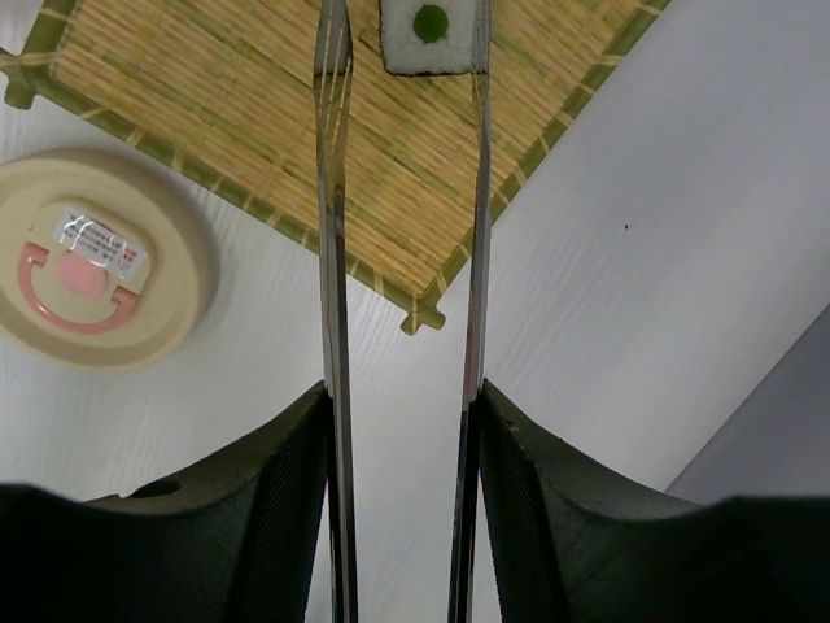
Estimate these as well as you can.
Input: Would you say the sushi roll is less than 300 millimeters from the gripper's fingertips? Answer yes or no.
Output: yes
